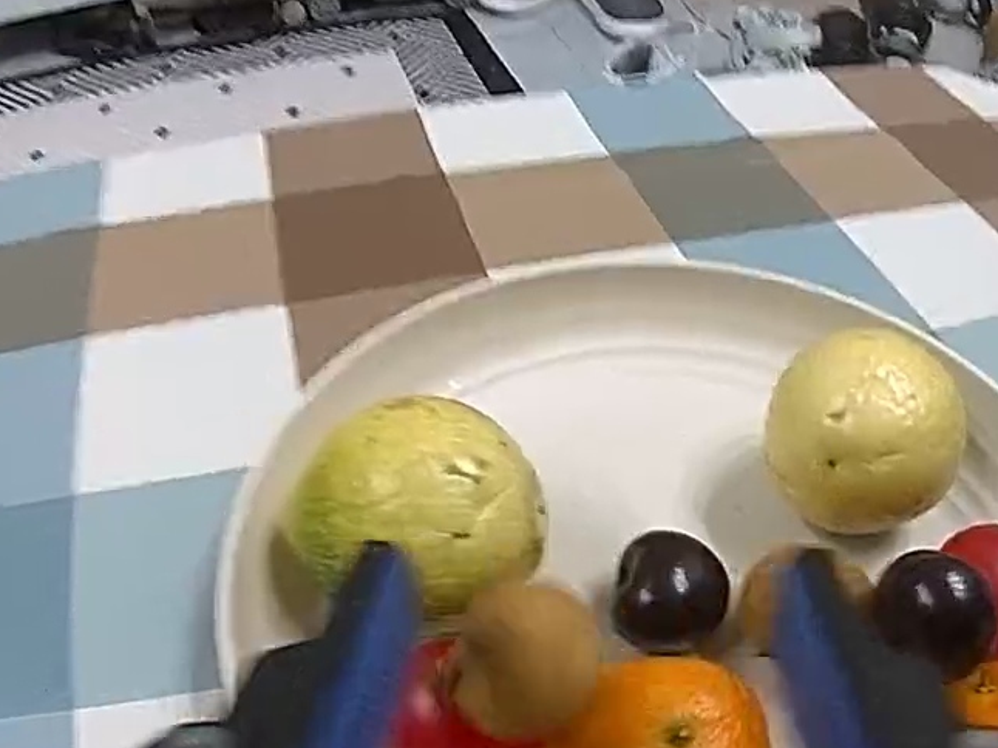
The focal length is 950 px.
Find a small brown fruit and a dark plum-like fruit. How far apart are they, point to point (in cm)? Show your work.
Small brown fruit: pixel (530, 646), depth ≈ 14.8 cm
Dark plum-like fruit: pixel (668, 583), depth ≈ 18.7 cm
Difference in the image plane ≈ 2.5 cm
Depth difference = 18.7 - 14.8 = 3.9 cm
Total distance = √(difference in the image plane² + depth difference²) = √(2.5² + 3.9²) = 4.6 cm
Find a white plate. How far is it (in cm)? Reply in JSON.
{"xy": [634, 374], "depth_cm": 26.1}
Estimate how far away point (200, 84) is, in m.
1.383
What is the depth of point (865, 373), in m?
0.201
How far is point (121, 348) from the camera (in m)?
0.264
